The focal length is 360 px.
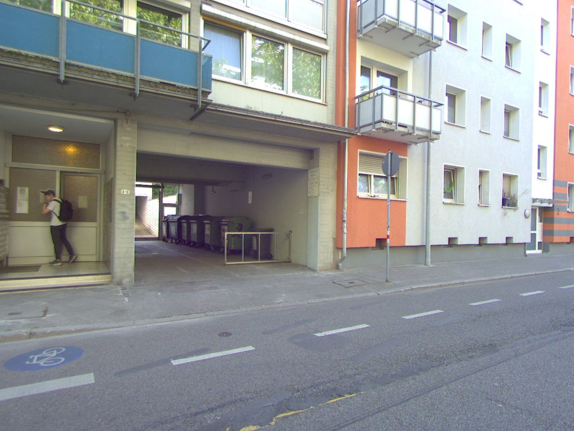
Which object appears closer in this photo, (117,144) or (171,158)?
(117,144)

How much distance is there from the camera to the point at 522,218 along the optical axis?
1569cm

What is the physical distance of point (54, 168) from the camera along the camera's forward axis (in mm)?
8831

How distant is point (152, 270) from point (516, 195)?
14882mm

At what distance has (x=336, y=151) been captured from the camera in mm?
10388

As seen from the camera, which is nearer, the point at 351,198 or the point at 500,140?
the point at 351,198

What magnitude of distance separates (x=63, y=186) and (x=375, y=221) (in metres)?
8.81

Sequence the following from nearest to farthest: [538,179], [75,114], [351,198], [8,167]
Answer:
[75,114] → [8,167] → [351,198] → [538,179]

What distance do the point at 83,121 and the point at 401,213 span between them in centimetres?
929

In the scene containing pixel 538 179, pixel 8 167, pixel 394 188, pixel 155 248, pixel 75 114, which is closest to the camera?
pixel 75 114

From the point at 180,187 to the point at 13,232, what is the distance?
1271 cm

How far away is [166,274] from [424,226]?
8.37 meters

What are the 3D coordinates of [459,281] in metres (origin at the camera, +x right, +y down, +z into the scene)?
(4.48, 1.66, 9.34)

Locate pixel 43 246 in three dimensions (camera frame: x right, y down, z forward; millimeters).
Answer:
(-6082, 741, 8730)

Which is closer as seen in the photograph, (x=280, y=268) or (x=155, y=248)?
(x=280, y=268)

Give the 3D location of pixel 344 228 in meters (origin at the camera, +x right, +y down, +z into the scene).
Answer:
(1.66, 0.37, 10.33)

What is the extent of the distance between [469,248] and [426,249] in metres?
3.16

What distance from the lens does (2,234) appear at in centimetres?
829

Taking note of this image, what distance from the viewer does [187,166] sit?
13308 millimetres

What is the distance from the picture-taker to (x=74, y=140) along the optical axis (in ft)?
29.8

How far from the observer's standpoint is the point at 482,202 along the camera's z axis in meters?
13.9

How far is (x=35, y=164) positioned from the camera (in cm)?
861

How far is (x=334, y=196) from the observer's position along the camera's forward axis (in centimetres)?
1038
